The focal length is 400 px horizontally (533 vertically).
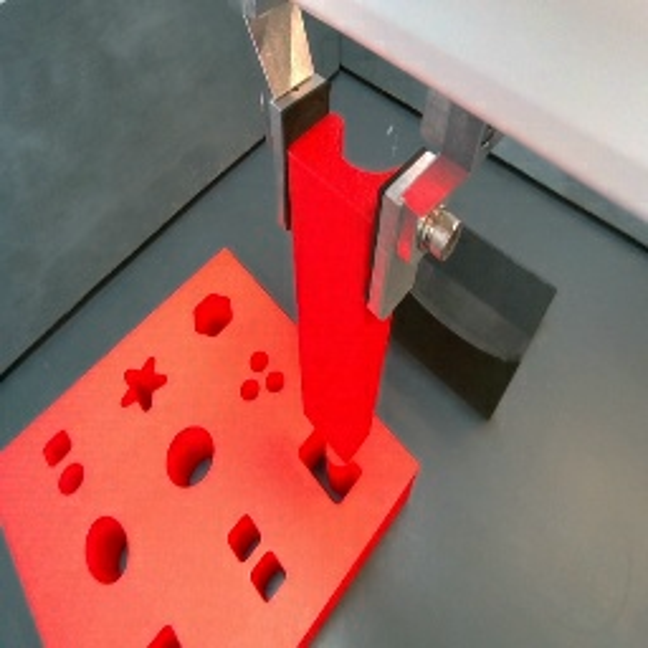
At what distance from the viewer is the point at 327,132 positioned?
137mm

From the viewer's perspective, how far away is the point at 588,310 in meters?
0.376

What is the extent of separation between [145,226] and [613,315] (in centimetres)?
48.4

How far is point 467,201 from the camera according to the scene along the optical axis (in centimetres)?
44.8

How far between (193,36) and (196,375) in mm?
323

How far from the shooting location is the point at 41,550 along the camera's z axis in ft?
0.865

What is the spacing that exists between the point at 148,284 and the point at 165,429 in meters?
0.169

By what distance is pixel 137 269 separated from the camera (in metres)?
0.433

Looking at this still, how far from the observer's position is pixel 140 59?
432 mm

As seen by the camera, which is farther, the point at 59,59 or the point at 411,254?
the point at 59,59

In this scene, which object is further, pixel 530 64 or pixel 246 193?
pixel 246 193

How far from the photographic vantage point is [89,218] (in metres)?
0.412

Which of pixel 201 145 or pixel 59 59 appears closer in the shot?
pixel 59 59

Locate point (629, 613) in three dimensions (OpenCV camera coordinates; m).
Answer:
(0.214, 0.148, 0.271)

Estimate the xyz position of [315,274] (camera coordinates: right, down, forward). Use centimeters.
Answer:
(0.0, -1.6, 15.7)

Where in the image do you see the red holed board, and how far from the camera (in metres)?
(153, 598), 0.248 metres

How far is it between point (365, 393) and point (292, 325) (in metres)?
0.140

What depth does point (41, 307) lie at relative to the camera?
1.287 ft
